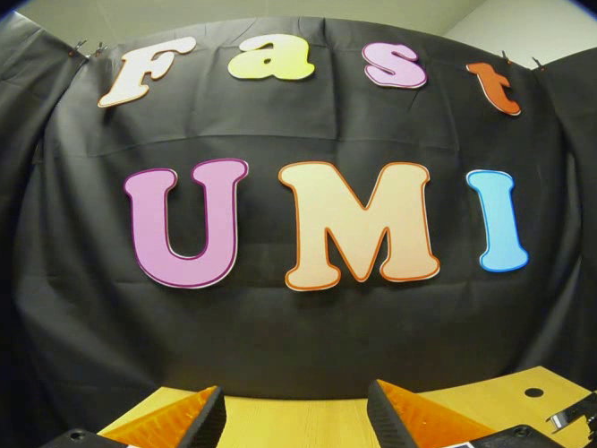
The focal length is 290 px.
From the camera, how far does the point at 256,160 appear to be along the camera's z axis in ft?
2.029

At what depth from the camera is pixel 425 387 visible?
1.858 ft

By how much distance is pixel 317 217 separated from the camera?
0.606 meters

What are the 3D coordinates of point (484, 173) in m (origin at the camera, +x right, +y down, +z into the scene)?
(0.461, -0.161, 0.600)

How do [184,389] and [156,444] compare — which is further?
[184,389]

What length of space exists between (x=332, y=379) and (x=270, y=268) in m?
0.341

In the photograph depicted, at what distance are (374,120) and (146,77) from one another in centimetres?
66.3

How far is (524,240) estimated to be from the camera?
0.582 meters

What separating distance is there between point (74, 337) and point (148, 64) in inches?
37.42

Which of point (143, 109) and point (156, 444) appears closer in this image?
point (156, 444)

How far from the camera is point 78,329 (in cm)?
58.8

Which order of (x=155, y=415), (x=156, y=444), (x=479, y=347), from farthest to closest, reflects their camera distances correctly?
1. (x=479, y=347)
2. (x=155, y=415)
3. (x=156, y=444)

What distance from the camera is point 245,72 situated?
0.645 m

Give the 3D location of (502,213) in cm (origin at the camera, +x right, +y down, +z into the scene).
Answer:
(51.2, -4.9, 59.1)

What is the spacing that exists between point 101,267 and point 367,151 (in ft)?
2.396

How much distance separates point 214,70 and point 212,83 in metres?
0.057

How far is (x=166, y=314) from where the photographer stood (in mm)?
611

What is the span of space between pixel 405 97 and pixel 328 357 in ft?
2.443

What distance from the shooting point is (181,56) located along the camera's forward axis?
659mm

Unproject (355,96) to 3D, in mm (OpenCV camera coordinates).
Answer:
(137, -358, 629)

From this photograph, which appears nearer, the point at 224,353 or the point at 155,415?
the point at 155,415

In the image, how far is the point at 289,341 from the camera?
0.595 metres

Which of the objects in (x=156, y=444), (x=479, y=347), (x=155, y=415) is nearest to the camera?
(x=156, y=444)
